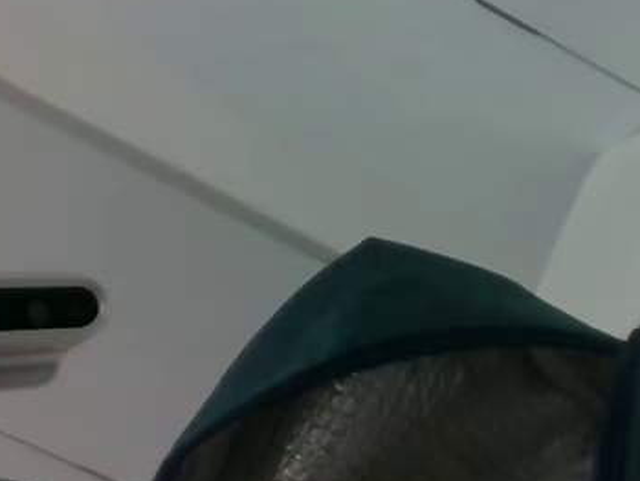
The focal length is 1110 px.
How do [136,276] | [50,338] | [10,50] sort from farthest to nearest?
[136,276], [10,50], [50,338]

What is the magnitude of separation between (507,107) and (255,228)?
64.6 centimetres

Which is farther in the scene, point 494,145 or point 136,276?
point 136,276

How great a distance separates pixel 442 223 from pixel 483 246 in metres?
0.054

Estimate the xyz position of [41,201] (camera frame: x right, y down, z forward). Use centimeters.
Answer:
(-32.3, -4.7, 134.3)

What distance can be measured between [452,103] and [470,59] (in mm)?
78

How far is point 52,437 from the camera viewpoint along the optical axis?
1.351 metres

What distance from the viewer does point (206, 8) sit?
2.638 ft

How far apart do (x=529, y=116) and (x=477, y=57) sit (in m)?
0.075

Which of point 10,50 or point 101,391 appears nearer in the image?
point 10,50

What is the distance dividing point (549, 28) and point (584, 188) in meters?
0.175

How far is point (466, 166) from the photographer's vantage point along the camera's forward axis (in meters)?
0.877

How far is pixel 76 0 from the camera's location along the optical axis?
2.985 feet

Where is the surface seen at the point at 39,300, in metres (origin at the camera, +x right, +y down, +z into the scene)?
(-0.103, 0.022, 0.428)

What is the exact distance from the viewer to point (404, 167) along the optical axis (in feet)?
3.088

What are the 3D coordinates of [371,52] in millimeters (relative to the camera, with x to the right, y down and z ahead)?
(34, -128, 750)

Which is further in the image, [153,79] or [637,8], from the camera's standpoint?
[153,79]

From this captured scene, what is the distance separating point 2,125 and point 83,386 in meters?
0.318

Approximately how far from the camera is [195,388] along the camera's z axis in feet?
4.451

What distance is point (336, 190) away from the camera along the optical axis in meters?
1.083

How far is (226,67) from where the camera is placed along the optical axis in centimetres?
89.5

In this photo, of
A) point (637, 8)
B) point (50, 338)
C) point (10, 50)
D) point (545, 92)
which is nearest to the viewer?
point (50, 338)

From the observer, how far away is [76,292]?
436mm
